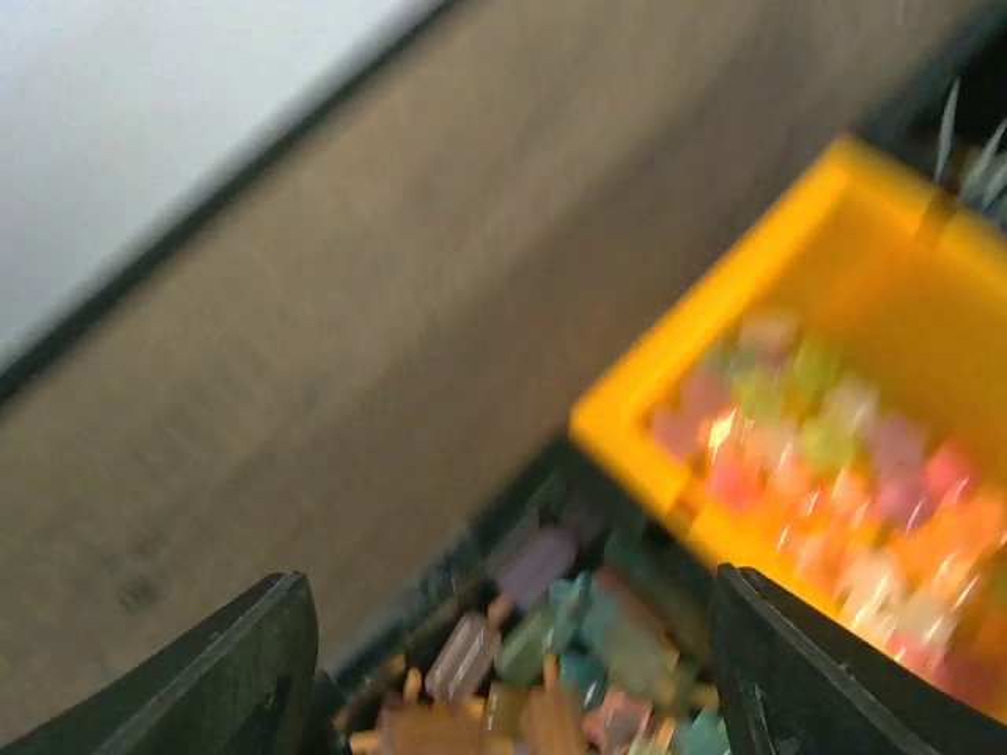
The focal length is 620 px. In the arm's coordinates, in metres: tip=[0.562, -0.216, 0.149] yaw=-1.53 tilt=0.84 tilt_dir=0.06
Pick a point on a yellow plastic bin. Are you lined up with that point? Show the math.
Yellow plastic bin: at (897, 276)
Going straight down, the gripper lands at: (524, 628)
Offset right in the picture ≈ 0.116 m
Offset up in the picture ≈ 0.097 m
Picture right, in the arm's axes = (cos(yaw), sin(yaw)) = (cos(-1.53), sin(-1.53)) = (0.041, -0.999)
Picture up, in the arm's axes = (-sin(yaw), cos(yaw)) = (0.999, 0.041)
Move = offset right × picture right + offset up × picture up = 0.116 × (0.041, -0.999) + 0.097 × (0.999, 0.041) = (0.102, -0.112) m
Goal = tip + move = (0.562, -0.216) + (0.102, -0.112) = (0.664, -0.328) m
Distance to move = √(0.102² + (-0.112)²) = 0.151 m
Lined up (within 0.02 m)? 0.151 ≥ 0.02, so no
